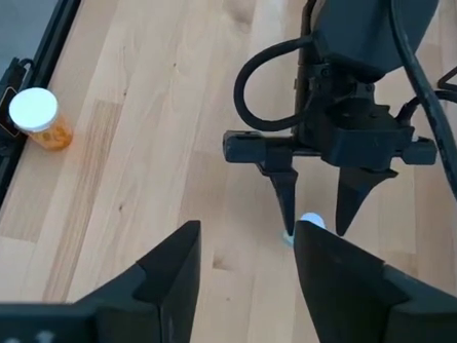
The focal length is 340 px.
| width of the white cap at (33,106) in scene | 5 cm. |
